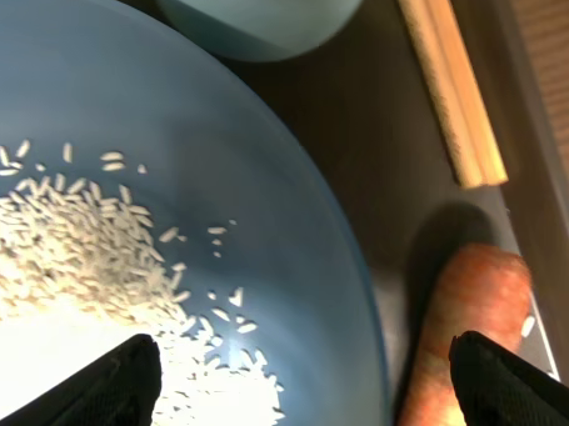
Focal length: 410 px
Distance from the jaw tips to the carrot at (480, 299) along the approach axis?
2.2 centimetres
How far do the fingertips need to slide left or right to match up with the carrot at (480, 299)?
5.2 centimetres right
